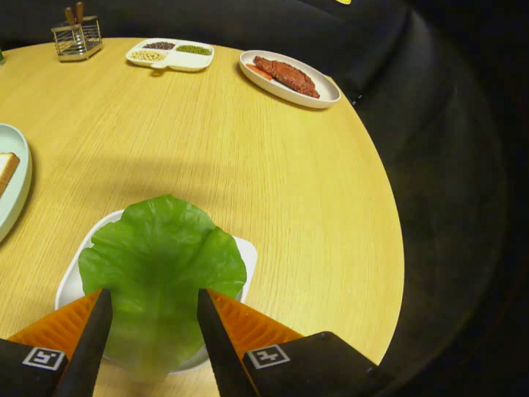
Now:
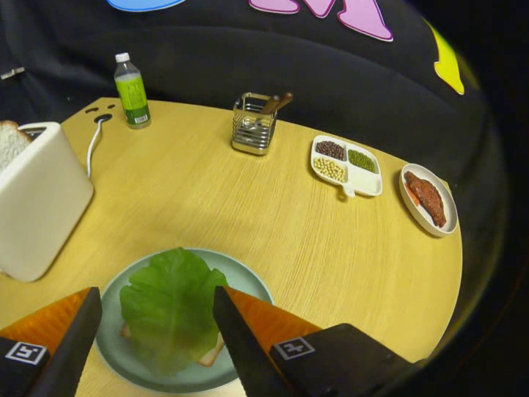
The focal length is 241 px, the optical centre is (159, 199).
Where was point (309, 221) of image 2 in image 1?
[107, 98]
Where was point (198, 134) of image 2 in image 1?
[36, 62]
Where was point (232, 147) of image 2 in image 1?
[59, 61]
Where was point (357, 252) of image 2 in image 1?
[164, 115]
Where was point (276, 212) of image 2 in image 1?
[76, 97]
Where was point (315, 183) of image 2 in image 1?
[129, 68]
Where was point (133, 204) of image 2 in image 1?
out of view
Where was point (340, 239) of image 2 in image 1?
[141, 106]
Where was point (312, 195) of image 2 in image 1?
[119, 79]
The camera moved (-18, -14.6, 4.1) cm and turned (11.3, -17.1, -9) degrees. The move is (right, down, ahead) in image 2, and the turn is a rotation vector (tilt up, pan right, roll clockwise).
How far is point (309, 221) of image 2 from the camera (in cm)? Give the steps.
In image 1: (107, 98)
Lens distortion: too large to triangulate
Depth by eye ≈ 31.6 cm
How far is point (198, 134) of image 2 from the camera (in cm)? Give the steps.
In image 1: (36, 62)
Lens distortion: too large to triangulate
Depth by eye ≈ 52.7 cm
